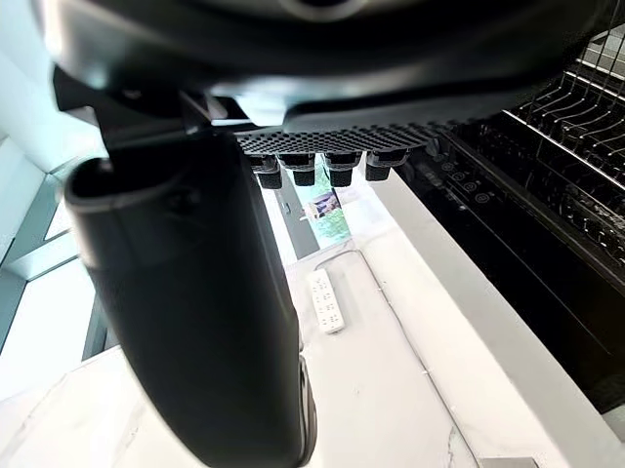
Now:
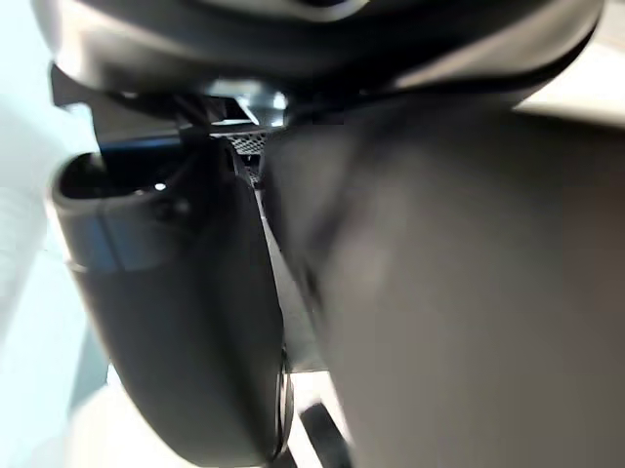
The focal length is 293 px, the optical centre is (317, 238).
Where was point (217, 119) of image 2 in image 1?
on the gripper
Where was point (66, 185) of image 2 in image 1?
on the gripper
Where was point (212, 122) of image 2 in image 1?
on the gripper
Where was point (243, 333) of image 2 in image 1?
on the gripper
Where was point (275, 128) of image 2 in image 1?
on the gripper
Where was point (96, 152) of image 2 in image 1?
on the gripper
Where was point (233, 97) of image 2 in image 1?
on the gripper
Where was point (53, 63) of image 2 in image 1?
on the gripper
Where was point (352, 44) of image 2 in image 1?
on the gripper
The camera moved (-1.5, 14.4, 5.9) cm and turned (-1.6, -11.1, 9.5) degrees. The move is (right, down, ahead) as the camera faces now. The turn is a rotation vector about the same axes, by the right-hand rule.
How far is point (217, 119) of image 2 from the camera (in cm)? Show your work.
In image 1: it moves with the camera, so can't triangulate
Estimated depth: about 5.9 cm
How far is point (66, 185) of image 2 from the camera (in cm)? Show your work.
In image 1: it moves with the camera, so can't triangulate
Estimated depth: about 4.5 cm
